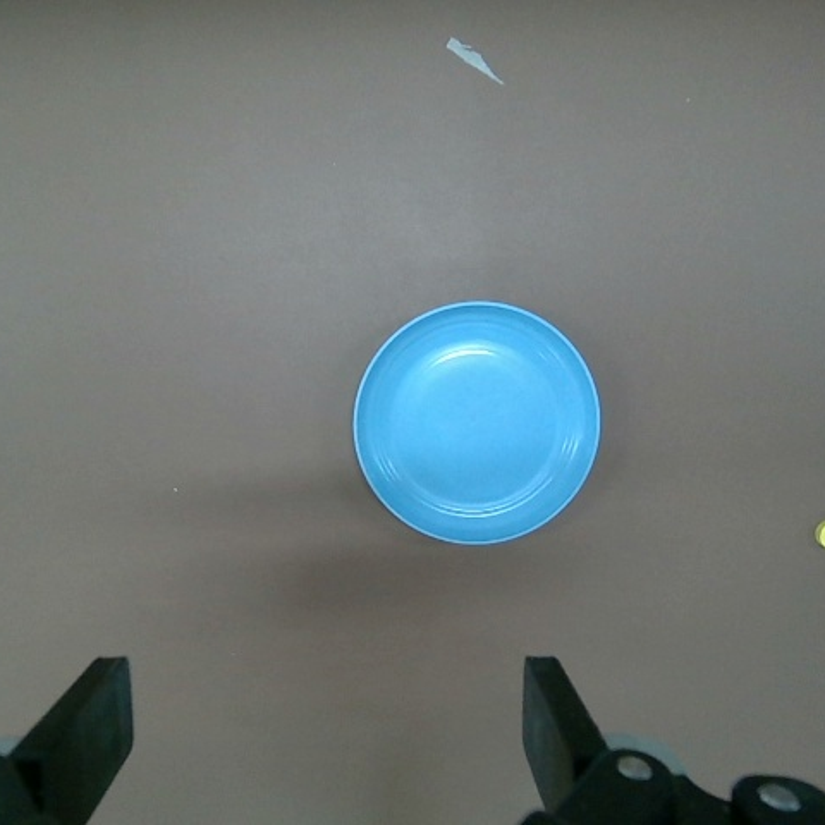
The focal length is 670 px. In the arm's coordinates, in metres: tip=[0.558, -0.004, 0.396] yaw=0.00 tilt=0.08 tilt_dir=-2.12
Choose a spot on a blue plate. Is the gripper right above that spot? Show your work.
Blue plate: at (476, 423)
Going straight down, the gripper lands at: (378, 422)
Gap right in the image ≈ 0.082 m
Gap up in the image ≈ -0.003 m
Image right, in the arm's axes = (cos(yaw), sin(yaw)) = (cos(0.00), sin(0.00)) = (1.000, 0.000)
Image up, in the arm's axes = (-sin(yaw), cos(yaw)) = (0.000, 1.000)
Move = gap right · image right + gap up · image up = 0.082 · (1.000, 0.000) + (-0.003) · (0.000, 1.000) = (0.082, -0.003) m
New position = tip + move = (0.558, -0.004) + (0.082, -0.003) = (0.640, -0.007) m
Distance to move = √(0.082² + (-0.003)²) = 0.082 m
Lined up (within 0.02 m)? 0.082 ≥ 0.02, so no
